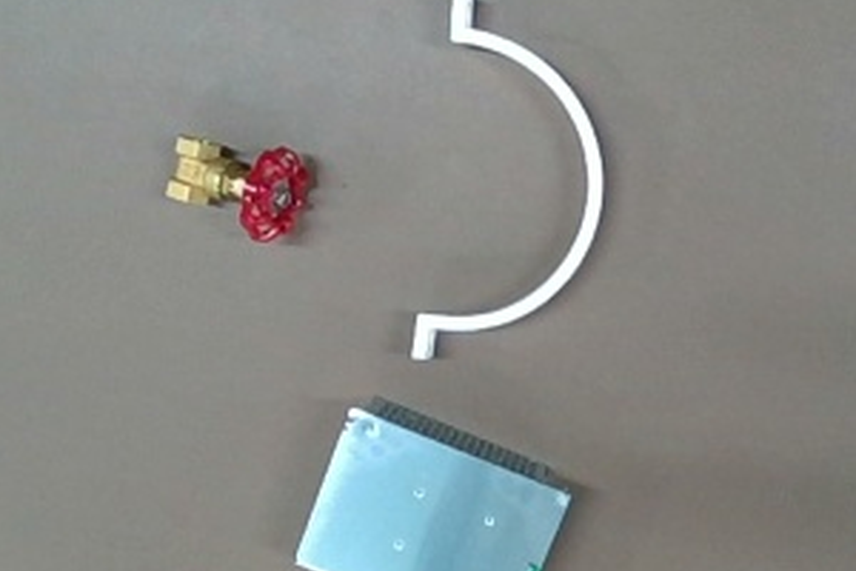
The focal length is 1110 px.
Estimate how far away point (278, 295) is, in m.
0.633
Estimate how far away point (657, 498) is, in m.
0.641
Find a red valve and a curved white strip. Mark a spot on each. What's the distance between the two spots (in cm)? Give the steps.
Red valve: pixel (275, 195), depth ≈ 58.6 cm
Curved white strip: pixel (463, 32), depth ≈ 58.8 cm
Gap across the image ≈ 13.2 cm
Depth gap = 58.8 - 58.6 = 0.2 cm
Distance = sqrt(gap across the image^2 + depth gap^2) = sqrt(13.2^2 + 0.2^2) = 13.2 cm
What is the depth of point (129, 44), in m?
0.612
